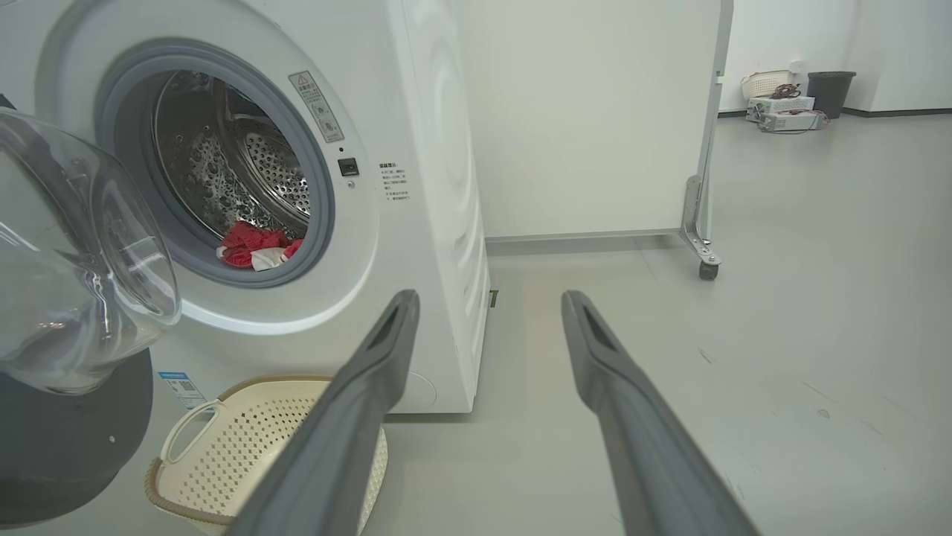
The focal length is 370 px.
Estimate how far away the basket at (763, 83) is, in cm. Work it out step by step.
Physical size: about 27.6 cm
Edges: (741, 89), (788, 77)
Apparent size = sqrt((788 - 741)^2 + (89 - 77)^2) = 49 px
Depth = focal length * physical size / apparent size = 370 * 27.6 / 49 = 208.4 cm
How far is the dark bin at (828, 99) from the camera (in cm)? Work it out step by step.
Physical size: about 24.3 cm
Edges: (827, 116), (832, 71)
Apparent size = sqrt((832 - 827)^2 + (116 - 71)^2) = 45 px
Depth = focal length * physical size / apparent size = 370 * 24.3 / 45 = 199.8 cm
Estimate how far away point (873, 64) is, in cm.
193.8
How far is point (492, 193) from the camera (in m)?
1.016
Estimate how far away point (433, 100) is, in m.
0.480
